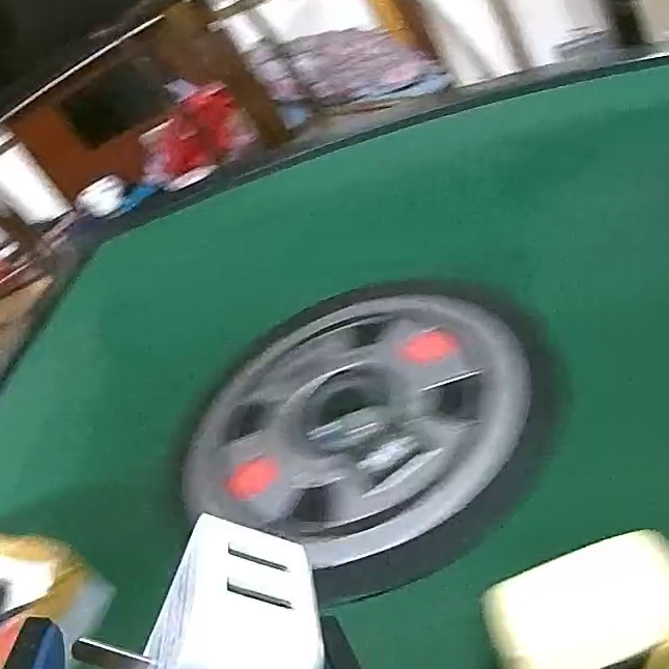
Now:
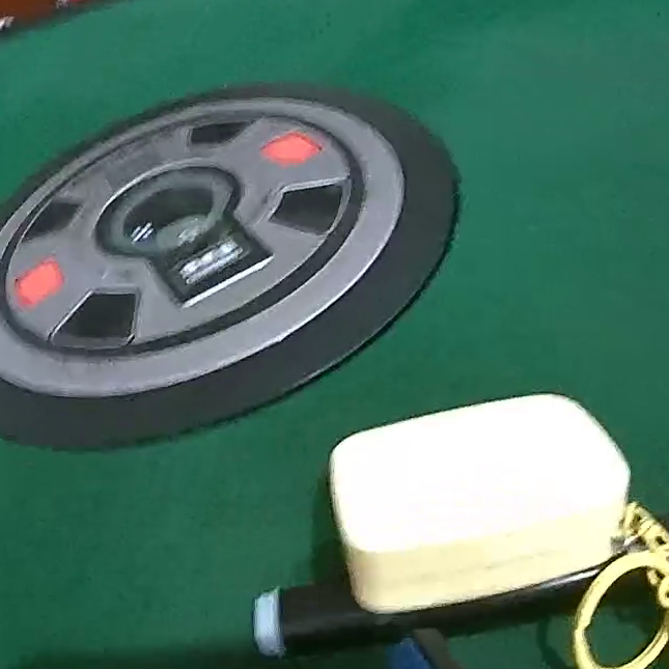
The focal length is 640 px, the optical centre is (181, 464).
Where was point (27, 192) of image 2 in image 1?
[214, 391]
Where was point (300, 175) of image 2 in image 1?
[444, 371]
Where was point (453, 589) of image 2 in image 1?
[584, 668]
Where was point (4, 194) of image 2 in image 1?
[196, 394]
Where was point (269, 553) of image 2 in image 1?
[459, 665]
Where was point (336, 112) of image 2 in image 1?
[458, 304]
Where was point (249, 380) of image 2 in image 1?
[435, 545]
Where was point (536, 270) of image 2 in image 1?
[623, 429]
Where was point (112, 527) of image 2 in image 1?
[353, 660]
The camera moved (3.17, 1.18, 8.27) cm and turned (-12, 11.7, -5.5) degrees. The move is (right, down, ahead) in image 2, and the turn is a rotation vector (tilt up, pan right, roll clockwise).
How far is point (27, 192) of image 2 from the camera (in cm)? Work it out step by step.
In image 1: (214, 391)
Lens distortion: too large to triangulate
Depth by eye ~ 31.4 cm
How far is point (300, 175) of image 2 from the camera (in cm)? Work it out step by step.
In image 1: (444, 371)
Lens distortion: too large to triangulate
Depth by eye ~ 23.9 cm
